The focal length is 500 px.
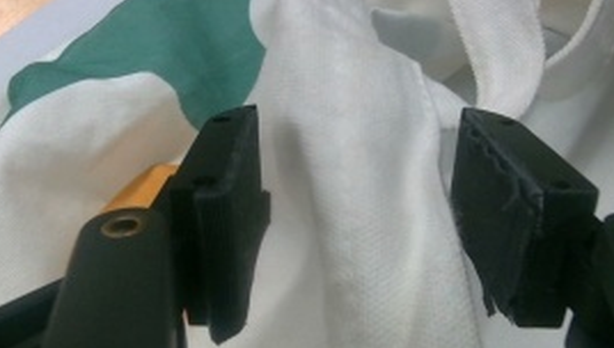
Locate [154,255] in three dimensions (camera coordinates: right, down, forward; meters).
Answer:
(-0.022, 0.012, 0.073)

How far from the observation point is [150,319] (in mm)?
62

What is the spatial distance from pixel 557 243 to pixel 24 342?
0.083m

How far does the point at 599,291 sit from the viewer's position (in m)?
0.071

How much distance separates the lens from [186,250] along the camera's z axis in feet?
0.276

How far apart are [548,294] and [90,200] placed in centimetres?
15.3

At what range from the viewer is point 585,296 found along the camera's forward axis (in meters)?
0.074

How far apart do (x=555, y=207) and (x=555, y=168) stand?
11mm

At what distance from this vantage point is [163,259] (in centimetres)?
7.2

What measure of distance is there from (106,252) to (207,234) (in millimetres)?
16

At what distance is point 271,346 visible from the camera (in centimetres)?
17.4

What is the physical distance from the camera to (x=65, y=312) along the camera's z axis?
0.204 ft

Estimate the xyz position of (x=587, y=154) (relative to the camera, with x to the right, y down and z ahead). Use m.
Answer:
(0.115, -0.008, 0.199)

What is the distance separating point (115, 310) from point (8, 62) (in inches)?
10.38

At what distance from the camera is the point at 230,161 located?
0.091 meters

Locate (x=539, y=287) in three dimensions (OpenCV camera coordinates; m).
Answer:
(0.039, 0.019, 0.081)

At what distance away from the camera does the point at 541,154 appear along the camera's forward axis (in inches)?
3.52
